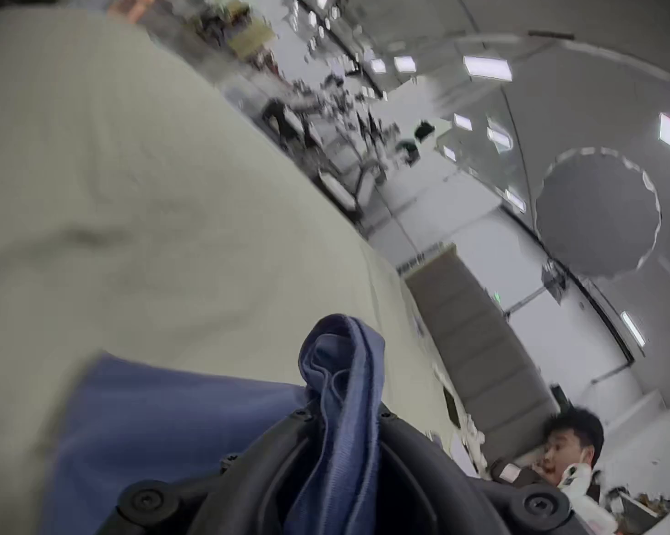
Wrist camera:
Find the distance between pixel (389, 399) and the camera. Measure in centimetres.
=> 45.3 cm
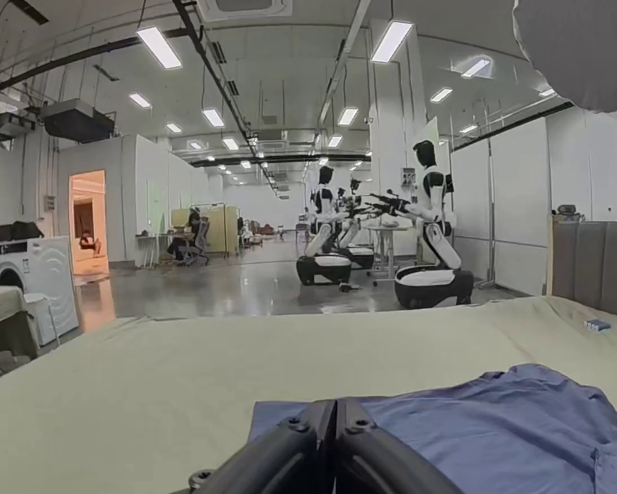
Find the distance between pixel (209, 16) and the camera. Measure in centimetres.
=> 300.1 cm
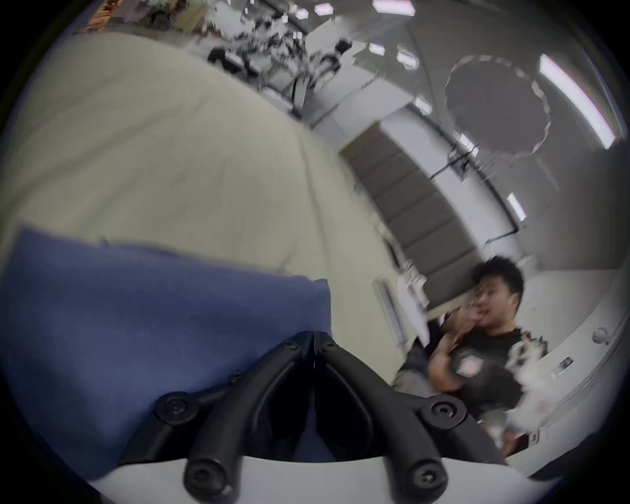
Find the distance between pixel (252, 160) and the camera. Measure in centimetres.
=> 26.3 cm
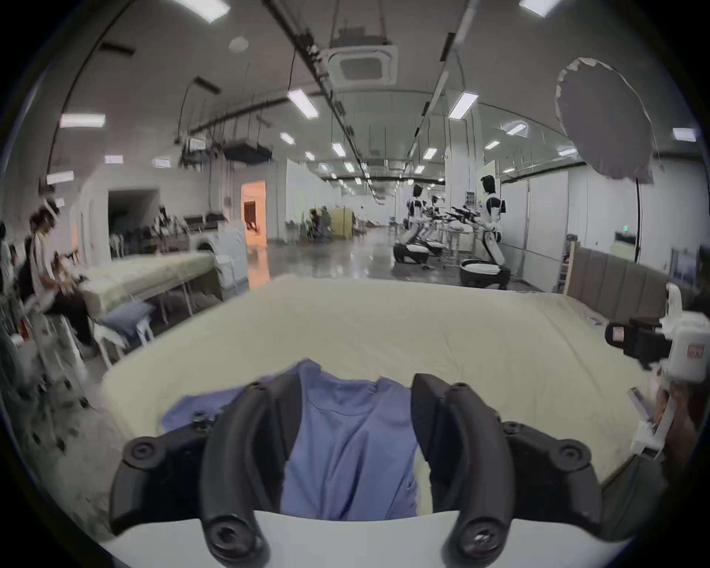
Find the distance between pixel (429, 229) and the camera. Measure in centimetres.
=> 500.5 cm
